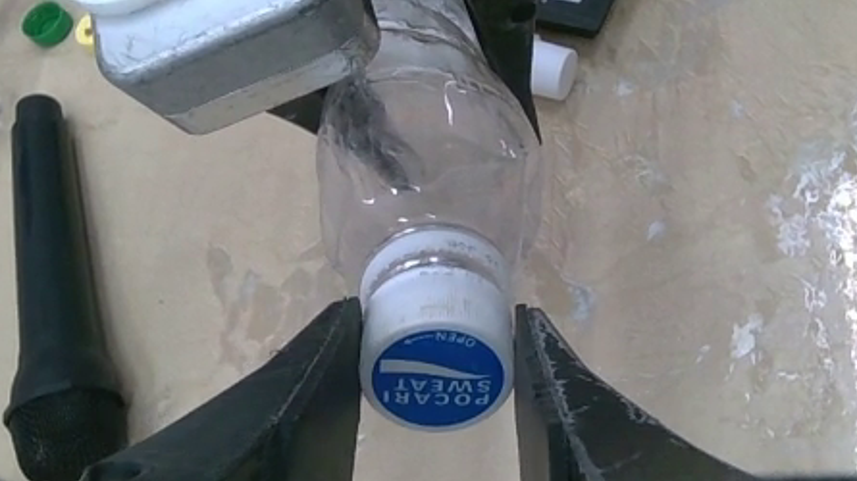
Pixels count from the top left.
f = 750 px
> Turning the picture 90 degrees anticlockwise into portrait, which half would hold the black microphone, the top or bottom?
bottom
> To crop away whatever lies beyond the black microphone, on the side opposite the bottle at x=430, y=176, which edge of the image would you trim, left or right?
left
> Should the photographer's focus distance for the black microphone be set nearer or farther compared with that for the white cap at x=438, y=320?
farther
